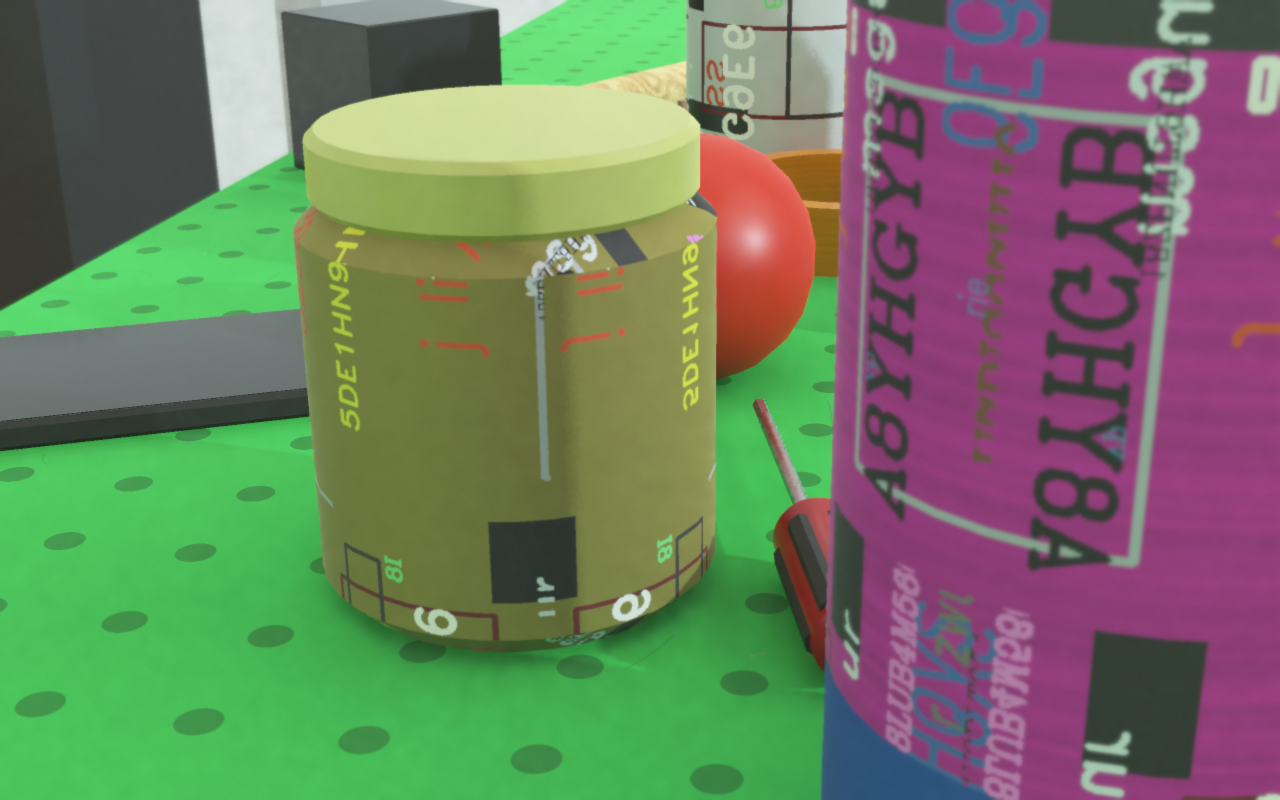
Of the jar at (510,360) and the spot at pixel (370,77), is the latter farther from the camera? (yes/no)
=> yes
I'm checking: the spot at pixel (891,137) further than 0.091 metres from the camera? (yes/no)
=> yes
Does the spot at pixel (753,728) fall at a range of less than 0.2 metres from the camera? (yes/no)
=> no
